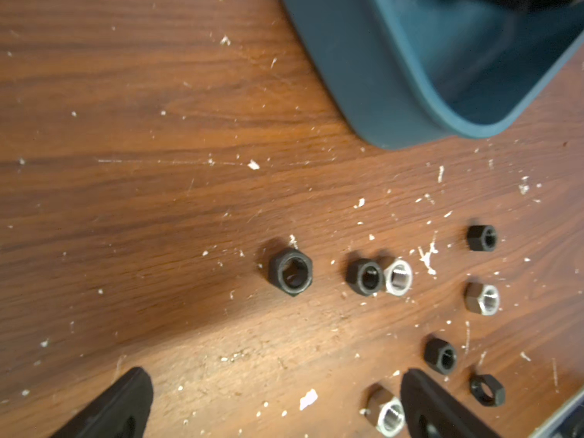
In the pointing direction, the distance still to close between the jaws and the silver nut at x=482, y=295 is 0.102 meters.
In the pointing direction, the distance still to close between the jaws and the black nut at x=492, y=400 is 0.064 meters.
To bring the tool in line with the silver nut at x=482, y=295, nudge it right.
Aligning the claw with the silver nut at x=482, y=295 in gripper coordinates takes 0.169 meters right and 0.053 meters down.
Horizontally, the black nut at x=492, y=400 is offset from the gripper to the right.
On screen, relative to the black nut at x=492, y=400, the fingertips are higher.
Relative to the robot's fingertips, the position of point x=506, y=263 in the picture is higher.
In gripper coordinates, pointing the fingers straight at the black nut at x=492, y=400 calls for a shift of 0.175 meters right and 0.120 meters down.
